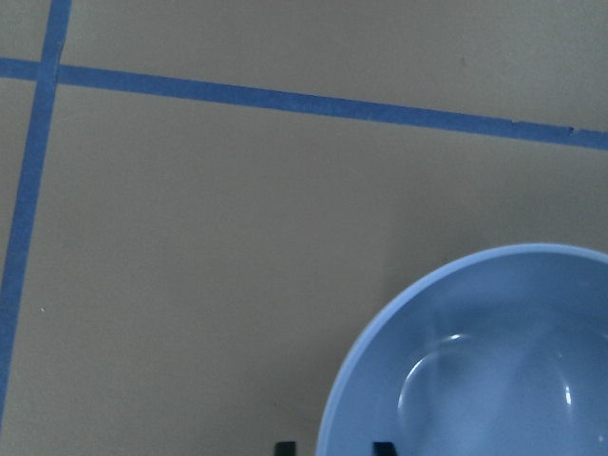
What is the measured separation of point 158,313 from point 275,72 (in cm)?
13.2

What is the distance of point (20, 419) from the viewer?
20.2cm

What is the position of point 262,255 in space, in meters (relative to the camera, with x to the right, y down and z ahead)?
(-0.020, 0.012, 0.214)

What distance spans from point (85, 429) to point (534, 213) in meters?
0.241

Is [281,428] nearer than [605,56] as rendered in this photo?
Yes

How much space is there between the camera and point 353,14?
226 mm

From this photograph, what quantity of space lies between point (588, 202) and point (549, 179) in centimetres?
2.3

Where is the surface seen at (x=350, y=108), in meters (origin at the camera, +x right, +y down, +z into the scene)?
(0.023, -0.061, 0.222)

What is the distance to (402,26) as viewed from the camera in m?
0.227

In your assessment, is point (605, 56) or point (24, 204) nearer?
point (24, 204)

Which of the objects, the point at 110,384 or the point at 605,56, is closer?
the point at 110,384

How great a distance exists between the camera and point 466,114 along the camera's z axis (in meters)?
0.224

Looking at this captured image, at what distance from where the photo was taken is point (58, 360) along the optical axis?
0.673ft

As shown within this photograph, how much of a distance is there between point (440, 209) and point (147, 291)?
0.485 ft

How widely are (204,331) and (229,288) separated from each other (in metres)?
0.023

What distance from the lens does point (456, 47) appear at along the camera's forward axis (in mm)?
227

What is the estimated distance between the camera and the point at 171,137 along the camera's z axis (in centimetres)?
21.6

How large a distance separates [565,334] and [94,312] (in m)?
0.223

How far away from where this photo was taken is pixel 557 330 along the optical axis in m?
0.208

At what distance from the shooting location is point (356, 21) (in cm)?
22.6

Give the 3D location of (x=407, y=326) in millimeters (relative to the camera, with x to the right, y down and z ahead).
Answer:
(47, 44, 199)
